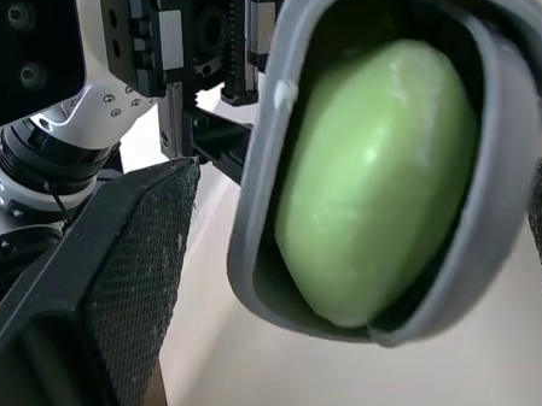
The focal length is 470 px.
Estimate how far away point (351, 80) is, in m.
0.066
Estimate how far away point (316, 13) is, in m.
0.065
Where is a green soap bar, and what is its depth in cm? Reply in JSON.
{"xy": [383, 162], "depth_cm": 5.9}
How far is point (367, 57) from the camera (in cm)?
6.7
